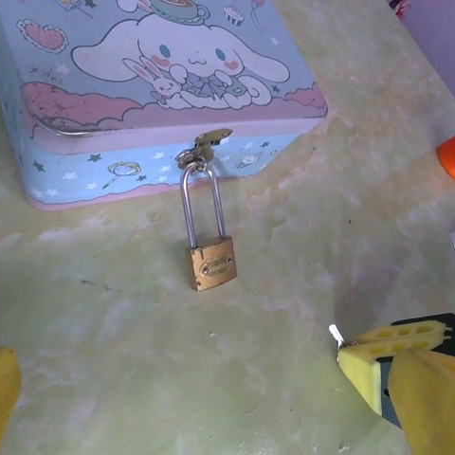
**Question:** Would the horizontal pixel coordinate of the centre be larger than that of the pale blue cartoon tin at (109, 85)?
**Answer:** yes

**Question:** With columns numbered from the left edge, is the column shift that would bring the pale blue cartoon tin at (109, 85) to the centre positive or negative?
**Answer:** positive

